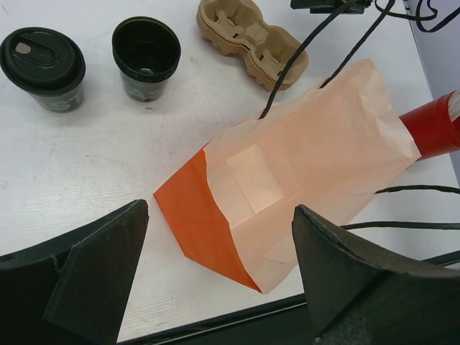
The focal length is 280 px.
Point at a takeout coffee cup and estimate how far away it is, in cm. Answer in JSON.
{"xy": [146, 47], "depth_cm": 41.8}
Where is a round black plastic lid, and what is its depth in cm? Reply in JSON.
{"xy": [40, 59], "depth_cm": 33.2}
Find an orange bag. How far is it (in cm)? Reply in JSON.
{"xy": [328, 147], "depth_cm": 36.4}
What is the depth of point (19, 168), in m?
0.39
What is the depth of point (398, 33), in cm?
73.1
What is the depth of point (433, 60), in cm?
76.3
